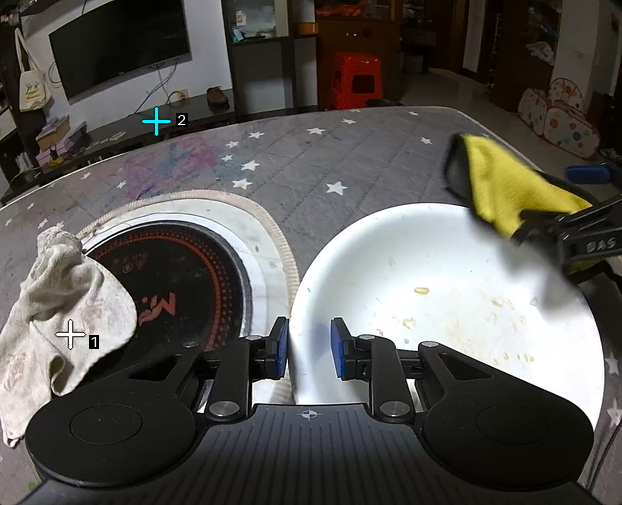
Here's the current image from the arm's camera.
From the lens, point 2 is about 1.5 metres away.
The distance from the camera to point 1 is 0.2 metres.
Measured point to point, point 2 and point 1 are 1.8 metres apart.
